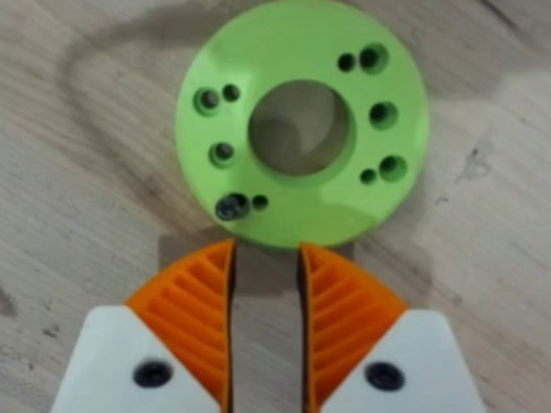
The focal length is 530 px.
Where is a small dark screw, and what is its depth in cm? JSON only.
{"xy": [383, 373], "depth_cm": 13.9}
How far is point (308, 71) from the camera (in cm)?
17.5
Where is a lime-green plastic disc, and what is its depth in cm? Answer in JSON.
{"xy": [302, 39], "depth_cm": 17.2}
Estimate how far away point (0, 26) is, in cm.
19.1
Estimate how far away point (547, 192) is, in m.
0.209
